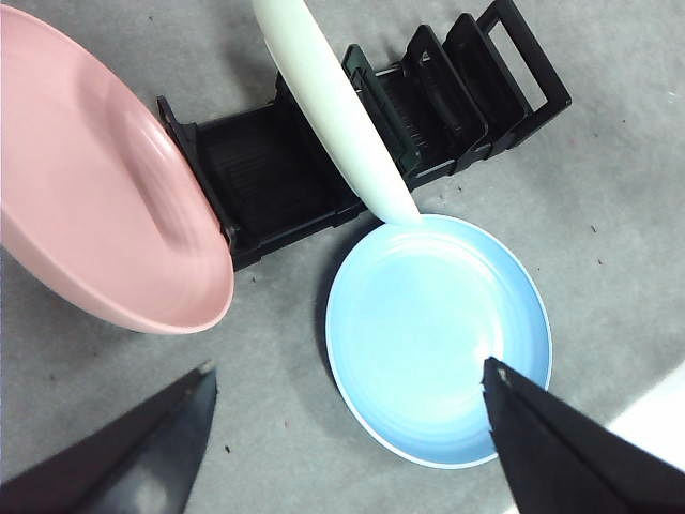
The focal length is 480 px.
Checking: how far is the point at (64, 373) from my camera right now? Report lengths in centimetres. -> 32.5 cm
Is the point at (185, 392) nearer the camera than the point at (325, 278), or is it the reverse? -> The point at (185, 392)
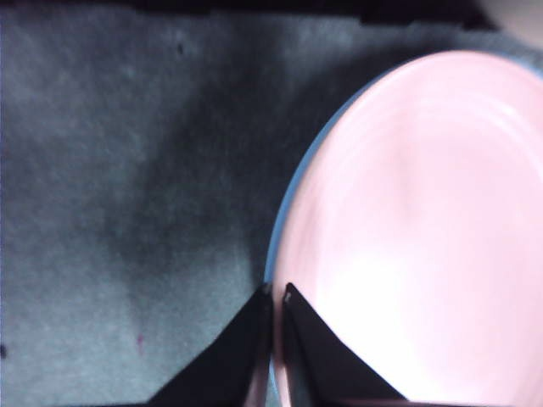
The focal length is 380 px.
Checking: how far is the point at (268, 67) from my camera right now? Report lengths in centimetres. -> 16.1 cm
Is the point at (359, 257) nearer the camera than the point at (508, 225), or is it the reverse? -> The point at (359, 257)
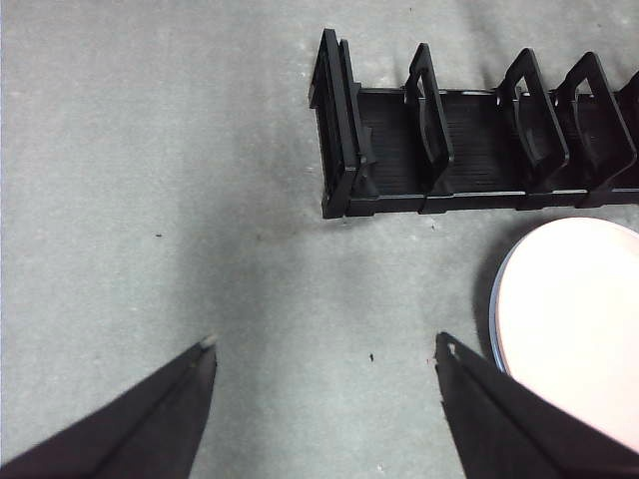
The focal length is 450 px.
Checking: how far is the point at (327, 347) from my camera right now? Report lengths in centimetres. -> 33.2 cm
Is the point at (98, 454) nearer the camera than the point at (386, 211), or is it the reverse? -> The point at (98, 454)
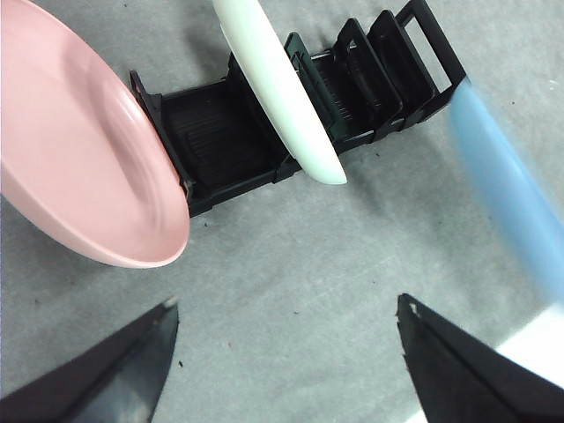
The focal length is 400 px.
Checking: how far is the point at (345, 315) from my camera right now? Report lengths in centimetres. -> 39.9 cm
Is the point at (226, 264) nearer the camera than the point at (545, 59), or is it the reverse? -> The point at (226, 264)
